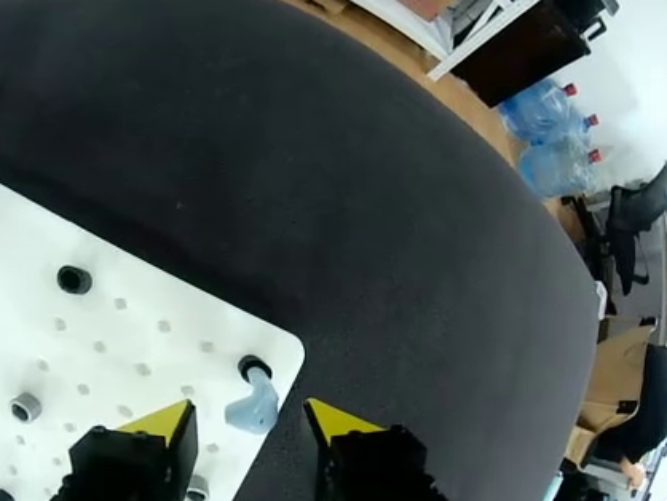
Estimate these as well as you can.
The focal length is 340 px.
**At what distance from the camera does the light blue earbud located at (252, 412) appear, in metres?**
0.095 m.

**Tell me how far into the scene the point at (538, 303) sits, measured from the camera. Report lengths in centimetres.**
23.2 cm.

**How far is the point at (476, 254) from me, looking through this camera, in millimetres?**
202 mm.

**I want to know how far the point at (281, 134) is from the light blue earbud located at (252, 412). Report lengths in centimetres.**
12.4 cm.

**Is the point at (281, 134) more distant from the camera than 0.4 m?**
No.

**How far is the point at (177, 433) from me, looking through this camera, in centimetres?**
8.2 cm.

